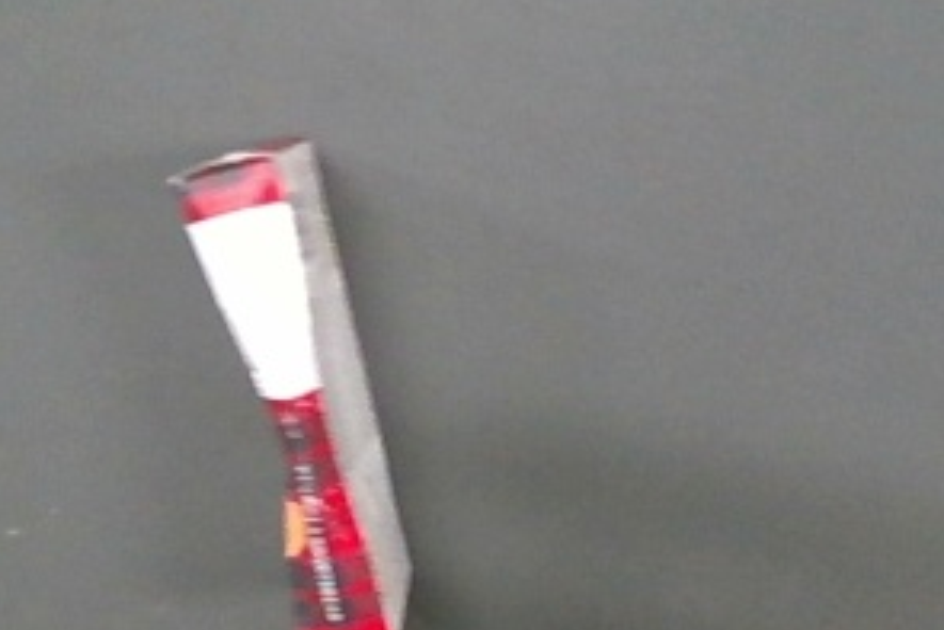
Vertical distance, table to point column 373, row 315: 0.0 cm
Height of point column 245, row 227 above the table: 10.3 cm
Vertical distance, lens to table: 56.5 cm
